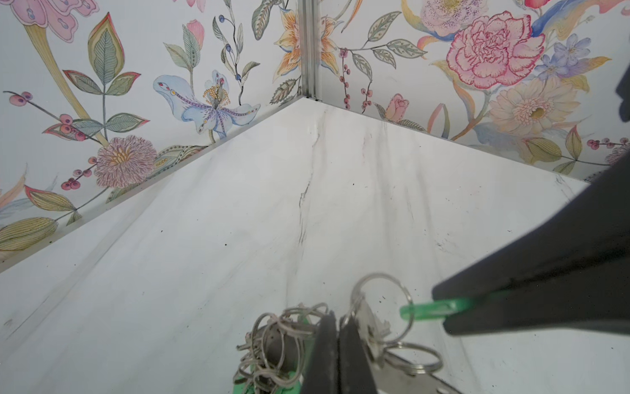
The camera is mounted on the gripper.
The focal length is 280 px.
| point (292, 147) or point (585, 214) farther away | point (292, 147) |
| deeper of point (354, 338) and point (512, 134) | point (512, 134) |
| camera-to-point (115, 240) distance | 39.7 centimetres |
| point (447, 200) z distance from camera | 43.1 centimetres |
